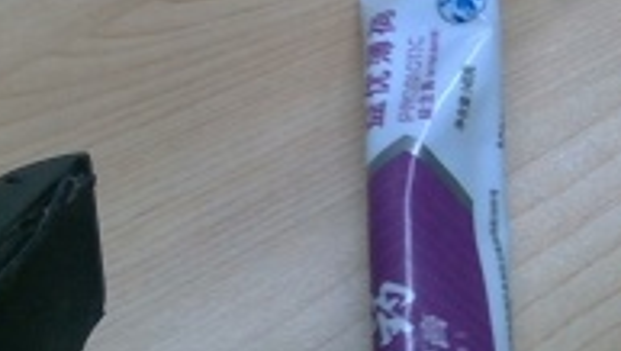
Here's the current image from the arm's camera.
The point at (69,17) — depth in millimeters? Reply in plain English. The distance between the lens and the point at (69,17) is 216 mm.
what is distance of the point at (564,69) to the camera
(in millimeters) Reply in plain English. Seen from the camera, the point at (564,69) lies at a depth of 198 mm.
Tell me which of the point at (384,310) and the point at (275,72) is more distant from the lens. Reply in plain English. Of the point at (384,310) and the point at (275,72), the one farther from the camera is the point at (275,72).
